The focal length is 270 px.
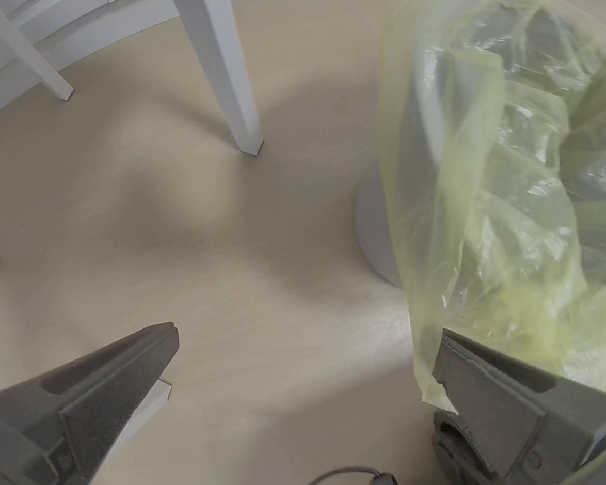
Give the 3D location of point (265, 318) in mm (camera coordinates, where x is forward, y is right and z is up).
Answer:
(311, -44, -89)

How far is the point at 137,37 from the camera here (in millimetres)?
341

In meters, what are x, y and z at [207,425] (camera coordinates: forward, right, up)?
(0.297, -0.116, -0.234)

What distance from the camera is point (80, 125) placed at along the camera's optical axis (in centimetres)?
32.5

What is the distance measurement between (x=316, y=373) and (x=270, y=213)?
20.0 cm

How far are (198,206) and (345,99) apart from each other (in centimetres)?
24.9

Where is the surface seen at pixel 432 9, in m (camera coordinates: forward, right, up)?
(0.082, 0.058, 0.098)

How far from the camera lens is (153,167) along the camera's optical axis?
0.322 metres

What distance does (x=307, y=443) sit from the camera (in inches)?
11.75

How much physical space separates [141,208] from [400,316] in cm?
35.5

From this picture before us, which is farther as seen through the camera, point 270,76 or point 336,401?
point 270,76

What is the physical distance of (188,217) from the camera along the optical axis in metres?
0.318

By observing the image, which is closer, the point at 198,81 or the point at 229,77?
the point at 229,77

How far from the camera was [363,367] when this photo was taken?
310 millimetres

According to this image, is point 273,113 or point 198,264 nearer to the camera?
point 198,264

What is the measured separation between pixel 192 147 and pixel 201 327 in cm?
22.9

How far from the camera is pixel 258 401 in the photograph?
0.994 ft

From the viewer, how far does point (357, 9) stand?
1.178ft

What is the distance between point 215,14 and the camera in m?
0.118

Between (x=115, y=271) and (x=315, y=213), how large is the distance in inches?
10.68

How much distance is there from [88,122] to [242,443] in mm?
515
